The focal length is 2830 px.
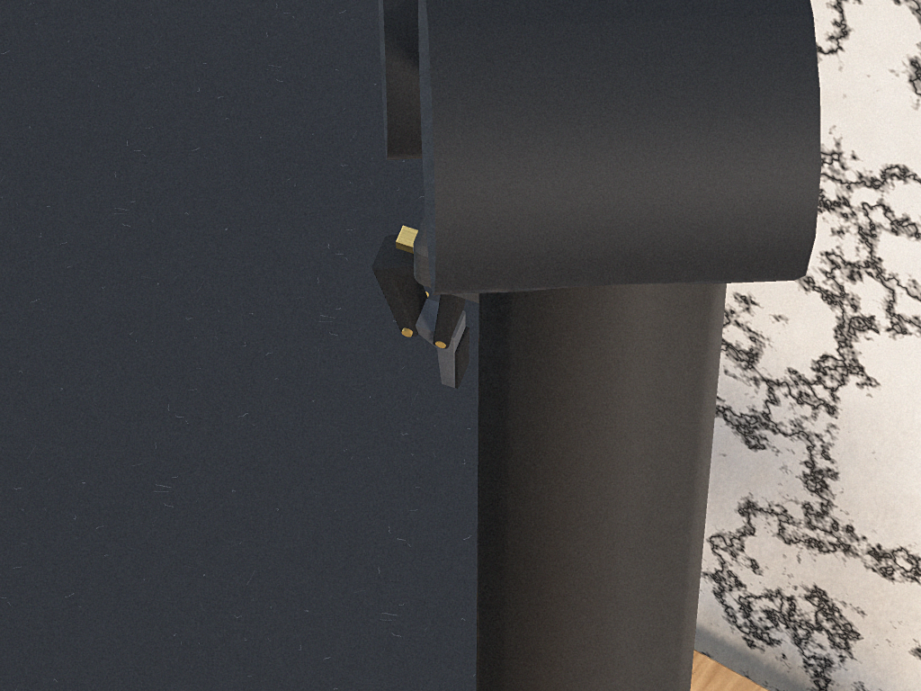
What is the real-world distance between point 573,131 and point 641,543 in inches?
5.94

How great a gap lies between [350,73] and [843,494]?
162.9cm

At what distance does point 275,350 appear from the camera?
8.422ft

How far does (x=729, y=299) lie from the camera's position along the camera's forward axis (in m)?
1.20

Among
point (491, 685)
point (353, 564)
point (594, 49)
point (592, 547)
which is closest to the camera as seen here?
point (594, 49)

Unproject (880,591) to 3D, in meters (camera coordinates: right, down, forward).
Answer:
(0.189, 0.110, 1.270)

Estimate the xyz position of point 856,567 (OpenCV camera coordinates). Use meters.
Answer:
(0.178, 0.099, 1.269)

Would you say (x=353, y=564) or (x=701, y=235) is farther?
(x=353, y=564)

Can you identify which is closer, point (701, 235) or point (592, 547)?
point (701, 235)

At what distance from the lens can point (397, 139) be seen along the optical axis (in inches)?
37.44

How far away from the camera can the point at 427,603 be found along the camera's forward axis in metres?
2.38

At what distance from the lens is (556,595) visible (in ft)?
2.57

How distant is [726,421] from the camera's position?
1.26 m

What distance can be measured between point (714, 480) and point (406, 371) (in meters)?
1.27

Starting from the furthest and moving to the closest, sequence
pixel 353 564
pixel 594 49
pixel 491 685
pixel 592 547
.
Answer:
pixel 353 564 > pixel 491 685 > pixel 592 547 > pixel 594 49

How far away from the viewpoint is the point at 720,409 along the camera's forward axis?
4.113 feet

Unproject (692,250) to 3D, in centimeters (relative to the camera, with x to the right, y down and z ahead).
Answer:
(5.6, -2.3, 68.2)

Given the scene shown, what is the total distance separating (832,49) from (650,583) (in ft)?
1.14

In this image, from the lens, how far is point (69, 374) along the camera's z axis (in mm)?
2546

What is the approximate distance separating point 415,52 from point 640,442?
232mm

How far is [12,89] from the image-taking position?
9.161ft

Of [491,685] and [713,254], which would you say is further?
[491,685]

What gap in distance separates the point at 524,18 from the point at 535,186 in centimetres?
4.0
